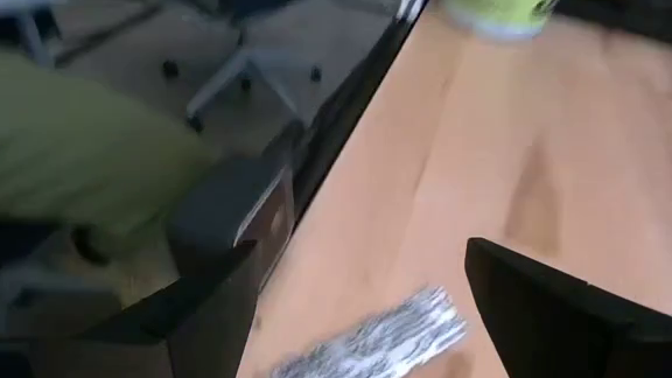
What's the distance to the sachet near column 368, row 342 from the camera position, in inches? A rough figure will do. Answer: Looks like 6in.
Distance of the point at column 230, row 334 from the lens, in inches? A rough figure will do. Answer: The depth is 3in.
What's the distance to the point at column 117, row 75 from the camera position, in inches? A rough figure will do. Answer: 62in.
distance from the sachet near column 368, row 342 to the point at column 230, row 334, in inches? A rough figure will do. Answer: 4in
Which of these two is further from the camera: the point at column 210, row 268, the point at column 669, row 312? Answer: The more distant is the point at column 669, row 312.
